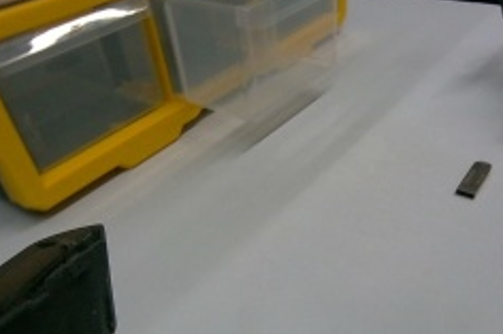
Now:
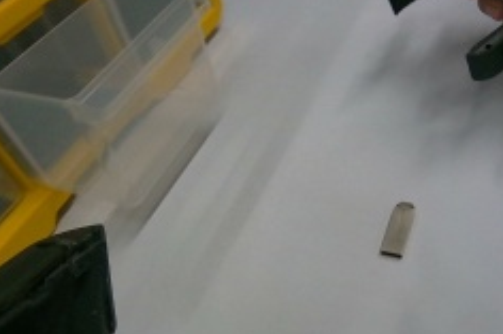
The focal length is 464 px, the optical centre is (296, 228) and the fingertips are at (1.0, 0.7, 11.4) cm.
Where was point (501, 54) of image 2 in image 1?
out of view
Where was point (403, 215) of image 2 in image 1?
[480, 169]
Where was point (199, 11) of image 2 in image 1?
out of view
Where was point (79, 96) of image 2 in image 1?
[248, 4]
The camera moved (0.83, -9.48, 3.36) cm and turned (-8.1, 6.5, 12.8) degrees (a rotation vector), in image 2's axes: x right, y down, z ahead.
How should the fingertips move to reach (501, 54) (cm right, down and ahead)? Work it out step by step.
In image 1: out of view, so can't triangulate
Estimated depth ≈ 25.2 cm
Right of the camera = (x - centre x) * depth / focal length = (501 - 296) * 25.2 / 464 = 11.1 cm
Down from the camera = (y - centre y) * depth / focal length = (54 - 228) * 25.2 / 464 = -9.5 cm
Offset = (right, down, depth) - fingertips = (11.1, -9.5, 25.2) - (1.0, 0.7, 11.4) = (10.1, -10.2, 13.8) cm
Between the fingers? no
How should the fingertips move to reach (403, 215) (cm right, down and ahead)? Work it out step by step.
In image 1: (480, 169)
Lens distortion: small
Without the rotation = (480, 169) rotated by (8.1, -6.5, -12.8) degrees = (402, 71)
Parallax in y = 71 - 215 = -144 px
Pixels from centre = 71 - 228 = -157 px
Depth = (focal length * move down - pixels from centre * move ahead) / parallax = (464 * (-9.48) - (-157) * 3.36) / (-144) = (-4398.72 - (-527.52)) / (-144) = -3871.2 / (-144) = 26.9 cm
Right of the camera = (x - centre x) * depth / focal length = (403 - 296) * 26.9 / 464 = 6.2 cm
Down from the camera = (y - centre y) * depth / focal length = (215 - 228) * 26.9 / 464 = -0.8 cm
Offset = (right, down, depth) - fingertips = (6.2, -0.8, 26.9) - (1.0, 0.7, 11.4) = (5.2, -1.5, 15.5) cm
Between the fingers? no
